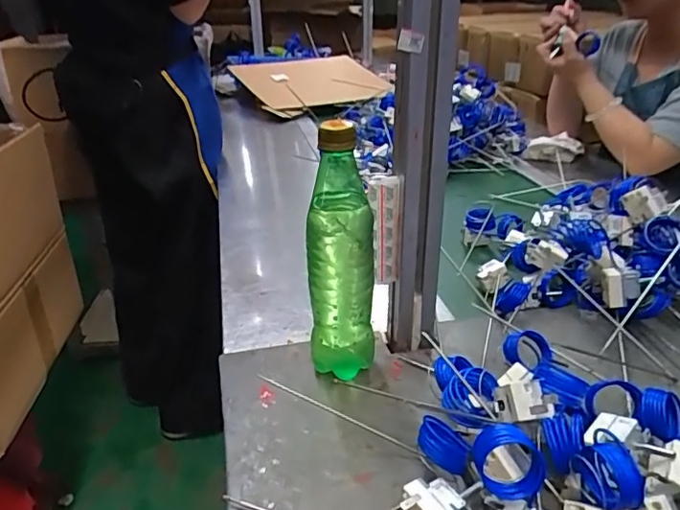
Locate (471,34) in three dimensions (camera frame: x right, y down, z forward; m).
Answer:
(0.551, -0.924, 2.246)

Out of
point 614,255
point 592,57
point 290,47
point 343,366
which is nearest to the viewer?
point 343,366

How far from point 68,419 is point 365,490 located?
4.923ft

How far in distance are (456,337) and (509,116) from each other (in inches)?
29.46

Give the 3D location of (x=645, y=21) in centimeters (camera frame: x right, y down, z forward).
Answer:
(63.9, -48.8, 112.4)

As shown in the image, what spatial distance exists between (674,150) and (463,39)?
1.430 m

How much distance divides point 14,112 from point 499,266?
117.1cm

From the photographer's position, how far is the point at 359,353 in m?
0.515

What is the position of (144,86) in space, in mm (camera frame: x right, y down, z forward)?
(-373, -320, 1023)

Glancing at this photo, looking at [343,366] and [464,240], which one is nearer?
[343,366]

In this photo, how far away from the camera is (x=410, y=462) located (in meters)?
0.422

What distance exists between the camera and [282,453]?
0.447 m

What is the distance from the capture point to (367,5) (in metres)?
2.286

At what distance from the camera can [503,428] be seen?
1.235ft

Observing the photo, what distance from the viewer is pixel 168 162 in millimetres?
1099

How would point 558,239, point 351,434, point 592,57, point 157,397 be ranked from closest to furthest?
point 351,434
point 558,239
point 592,57
point 157,397

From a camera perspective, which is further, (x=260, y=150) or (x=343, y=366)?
(x=260, y=150)

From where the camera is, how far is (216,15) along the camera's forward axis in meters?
2.414

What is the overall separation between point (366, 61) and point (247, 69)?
2.353 ft

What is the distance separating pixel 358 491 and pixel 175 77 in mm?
885

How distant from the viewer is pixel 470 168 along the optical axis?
1103 millimetres

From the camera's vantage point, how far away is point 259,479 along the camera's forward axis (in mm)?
428

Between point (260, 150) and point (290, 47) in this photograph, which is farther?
point (290, 47)
